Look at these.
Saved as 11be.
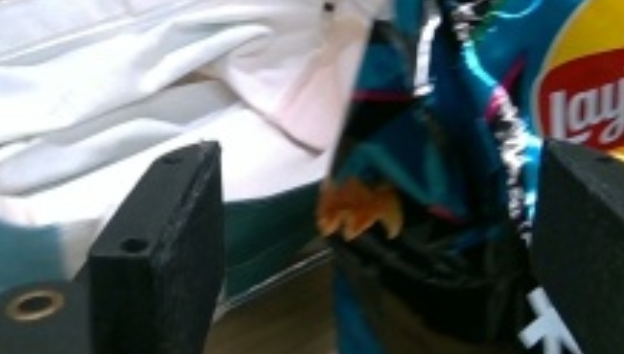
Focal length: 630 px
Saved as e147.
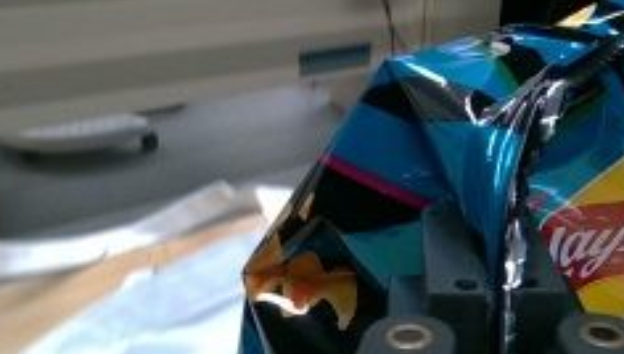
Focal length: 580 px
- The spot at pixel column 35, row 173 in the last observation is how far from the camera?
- 182.1 centimetres
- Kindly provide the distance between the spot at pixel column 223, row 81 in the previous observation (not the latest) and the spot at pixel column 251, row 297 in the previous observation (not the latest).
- 14.7 centimetres
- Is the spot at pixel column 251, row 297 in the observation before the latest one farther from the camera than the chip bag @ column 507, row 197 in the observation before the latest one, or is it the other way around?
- The spot at pixel column 251, row 297 in the observation before the latest one
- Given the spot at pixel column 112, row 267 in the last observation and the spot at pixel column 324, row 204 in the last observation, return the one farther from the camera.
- The spot at pixel column 112, row 267 in the last observation
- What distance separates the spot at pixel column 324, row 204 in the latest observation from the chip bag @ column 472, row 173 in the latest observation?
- 5.2 centimetres
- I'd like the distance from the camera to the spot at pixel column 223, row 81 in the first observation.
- 39.0 centimetres
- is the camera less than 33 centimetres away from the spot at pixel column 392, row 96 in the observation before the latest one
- Yes
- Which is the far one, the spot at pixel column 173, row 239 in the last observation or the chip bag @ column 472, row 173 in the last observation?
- The spot at pixel column 173, row 239 in the last observation
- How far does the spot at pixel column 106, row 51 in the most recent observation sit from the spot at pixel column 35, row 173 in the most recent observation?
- 63.2 centimetres
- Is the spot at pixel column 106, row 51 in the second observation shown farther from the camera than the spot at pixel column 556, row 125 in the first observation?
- Yes
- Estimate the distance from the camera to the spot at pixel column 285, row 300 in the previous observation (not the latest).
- 30.7 centimetres
